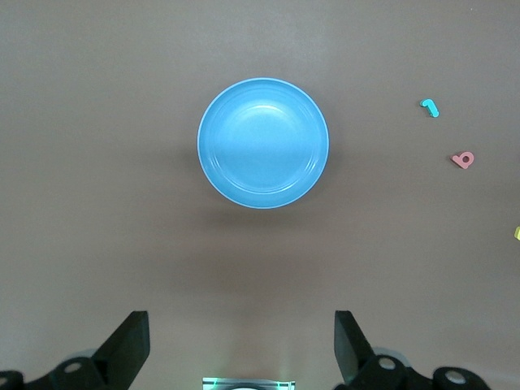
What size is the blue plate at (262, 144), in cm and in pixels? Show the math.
Actual span ~ 19.7 cm
Opposite edges: (197, 143), (328, 143)
Span in pixels = 328 - 197 = 131 px
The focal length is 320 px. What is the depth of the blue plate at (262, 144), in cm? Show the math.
Distance = focal length * actual span / span in pixels = 320 * 19.7 / 131 = 48.1 cm
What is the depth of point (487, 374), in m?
0.645
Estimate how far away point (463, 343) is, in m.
0.620
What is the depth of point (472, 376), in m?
0.094
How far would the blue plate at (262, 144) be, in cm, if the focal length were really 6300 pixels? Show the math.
Distance = focal length * actual span / span in pixels = 6300 * 19.7 / 131 = 947.4 cm
